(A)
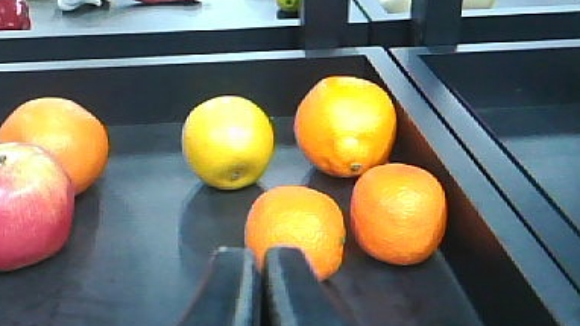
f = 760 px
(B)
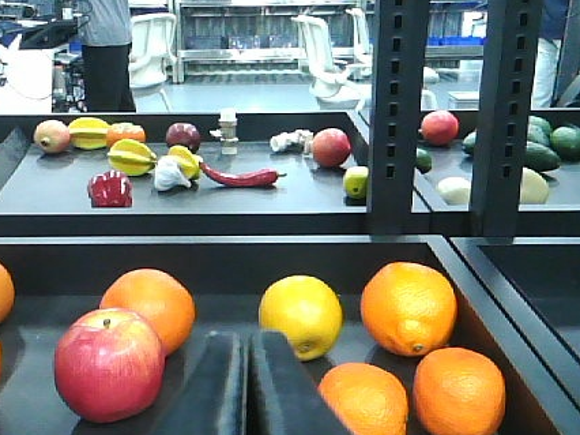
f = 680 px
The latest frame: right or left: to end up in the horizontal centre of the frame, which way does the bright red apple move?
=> right
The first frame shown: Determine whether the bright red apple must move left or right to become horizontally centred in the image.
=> right
